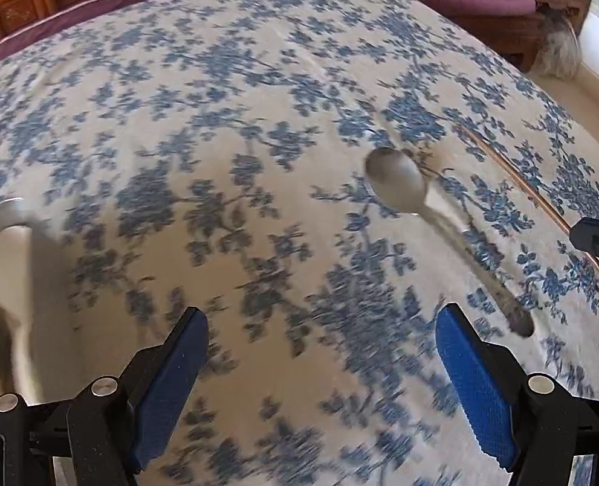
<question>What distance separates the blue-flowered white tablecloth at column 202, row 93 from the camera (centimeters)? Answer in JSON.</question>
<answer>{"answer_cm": 32.0}</answer>
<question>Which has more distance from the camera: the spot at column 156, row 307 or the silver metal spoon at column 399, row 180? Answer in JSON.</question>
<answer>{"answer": "silver metal spoon at column 399, row 180"}</answer>
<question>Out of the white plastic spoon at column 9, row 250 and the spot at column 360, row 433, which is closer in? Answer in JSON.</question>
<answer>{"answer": "spot at column 360, row 433"}</answer>
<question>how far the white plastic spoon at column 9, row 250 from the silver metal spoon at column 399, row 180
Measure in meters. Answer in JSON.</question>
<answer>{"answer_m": 0.278}</answer>
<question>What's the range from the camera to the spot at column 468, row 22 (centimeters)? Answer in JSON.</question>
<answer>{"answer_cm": 77.2}</answer>
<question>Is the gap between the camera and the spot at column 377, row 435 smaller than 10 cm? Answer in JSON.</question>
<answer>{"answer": false}</answer>
